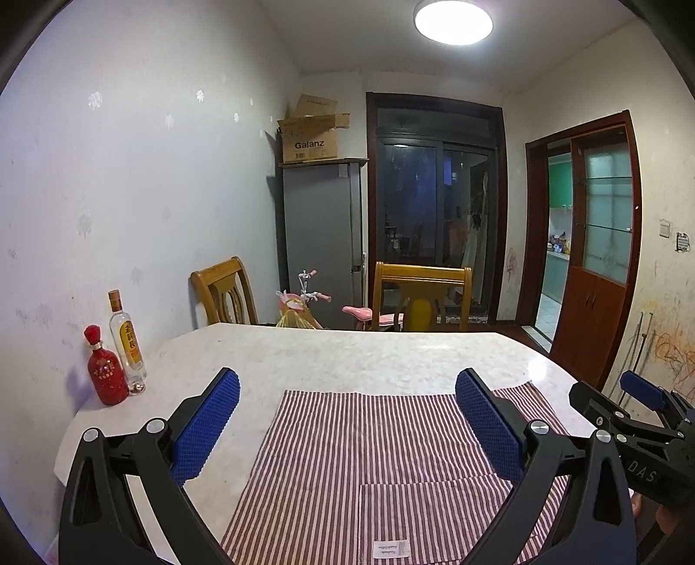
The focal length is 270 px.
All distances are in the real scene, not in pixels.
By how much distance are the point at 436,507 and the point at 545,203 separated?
3125 millimetres

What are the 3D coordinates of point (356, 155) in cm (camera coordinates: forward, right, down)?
(235.9, 10.1, -134.7)

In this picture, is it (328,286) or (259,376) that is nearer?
(259,376)

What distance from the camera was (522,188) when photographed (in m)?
2.27

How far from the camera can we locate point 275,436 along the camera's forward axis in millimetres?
433

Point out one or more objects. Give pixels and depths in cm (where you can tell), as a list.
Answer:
- red-and-white striped cloth (369, 435): 43.8 cm
- small white label (391, 549)
- grey fridge (322, 244): 192.9 cm
- taller clear bottle (127, 343)
- wooden chair (224, 291): 114.0 cm
- red bottle (104, 374)

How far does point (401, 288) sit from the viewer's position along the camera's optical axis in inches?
41.64

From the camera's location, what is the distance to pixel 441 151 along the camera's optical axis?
239.1 cm

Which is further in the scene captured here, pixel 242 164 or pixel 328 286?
pixel 328 286

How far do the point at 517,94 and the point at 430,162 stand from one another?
1.48 meters

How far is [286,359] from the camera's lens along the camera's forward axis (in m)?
0.71

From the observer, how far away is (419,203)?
261.2cm

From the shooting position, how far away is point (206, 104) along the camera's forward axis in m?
0.86

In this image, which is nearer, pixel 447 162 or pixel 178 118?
pixel 178 118

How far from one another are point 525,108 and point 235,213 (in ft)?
10.34

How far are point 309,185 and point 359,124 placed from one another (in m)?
1.06

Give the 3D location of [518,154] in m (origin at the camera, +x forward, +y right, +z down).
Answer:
(2.156, 1.859, -1.505)

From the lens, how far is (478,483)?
30.6 cm
